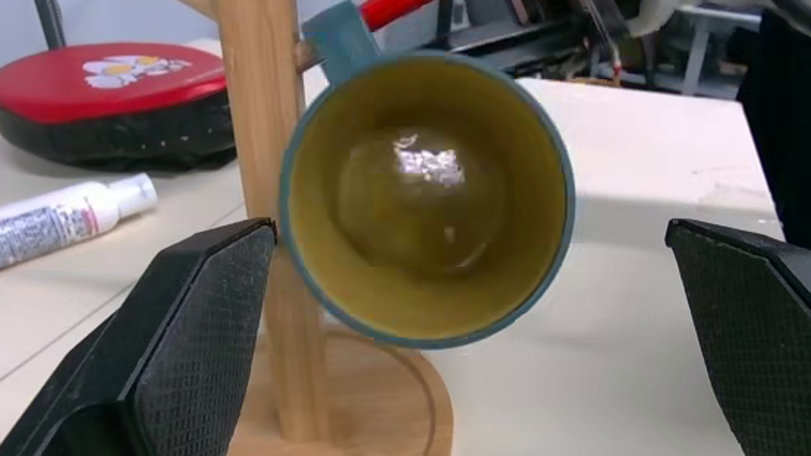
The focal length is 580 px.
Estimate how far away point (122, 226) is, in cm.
41.6
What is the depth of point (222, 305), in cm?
7.8
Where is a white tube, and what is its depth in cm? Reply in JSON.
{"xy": [40, 229], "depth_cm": 37.4}
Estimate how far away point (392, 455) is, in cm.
24.1
